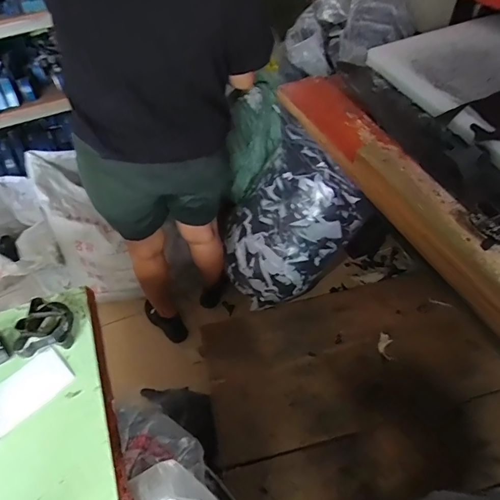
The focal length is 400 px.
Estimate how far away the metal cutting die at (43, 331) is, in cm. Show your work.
Opposite edges: (14, 327), (72, 327)
Real size ≈ 12.4 cm
Size in pixels = 72 − 14 = 58 px
Depth = focal length × real size ÷ size in pixels = 400 × 12.4 ÷ 58 = 85.5 cm
